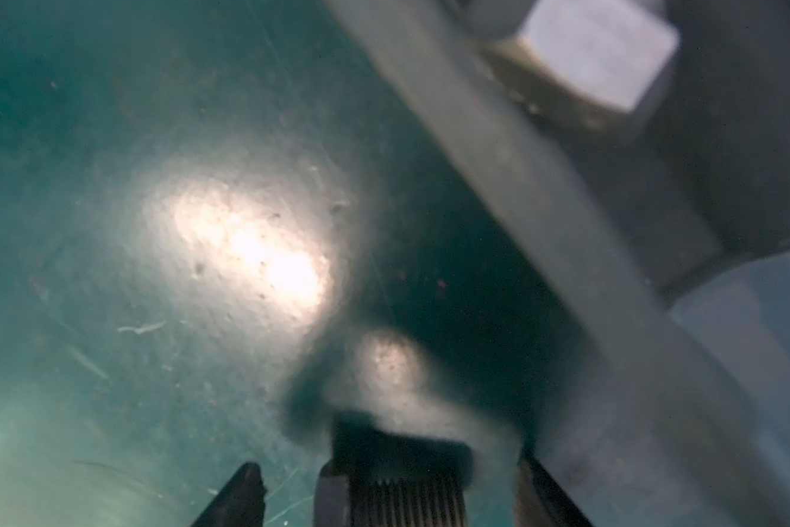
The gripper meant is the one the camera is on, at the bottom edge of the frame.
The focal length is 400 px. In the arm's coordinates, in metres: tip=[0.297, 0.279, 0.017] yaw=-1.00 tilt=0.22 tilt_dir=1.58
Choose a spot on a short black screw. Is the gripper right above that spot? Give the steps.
Short black screw: pixel (388, 518)
Going straight down, the gripper lands at: (378, 496)
Error right in the picture: about 0.003 m
Error up in the picture: about 0.001 m
Picture right, in the arm's axes = (cos(yaw), sin(yaw)) = (cos(-1.00), sin(-1.00)) = (0.540, -0.841)
Picture up, in the arm's axes = (-sin(yaw), cos(yaw)) = (0.841, 0.540)
Move = error right * picture right + error up * picture up = 0.003 * (0.540, -0.841) + 0.001 * (0.841, 0.540) = (0.002, -0.002) m
Goal = tip + move = (0.297, 0.279) + (0.002, -0.002) = (0.299, 0.277) m
Distance to move = sqrt(0.002^2 + (-0.002)^2) = 0.003 m
Lined up (within 0.02 m)? 0.003 < 0.02, so yes
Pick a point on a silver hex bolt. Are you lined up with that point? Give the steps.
Silver hex bolt: pixel (580, 47)
Going straight down, the gripper lands at: (378, 496)
Error right in the picture: about 0.025 m
Error up in the picture: about 0.086 m
Picture right, in the arm's axes = (cos(yaw), sin(yaw)) = (cos(-1.00), sin(-1.00)) = (0.540, -0.841)
Picture up, in the arm's axes = (-sin(yaw), cos(yaw)) = (0.841, 0.540)
Move = error right * picture right + error up * picture up = 0.025 * (0.540, -0.841) + 0.086 * (0.841, 0.540) = (0.086, 0.025) m
Goal = tip + move = (0.297, 0.279) + (0.086, 0.025) = (0.383, 0.304) m
Distance to move = sqrt(0.086^2 + 0.025^2) = 0.090 m
Lined up (within 0.02 m)? 0.090 >= 0.02, so no
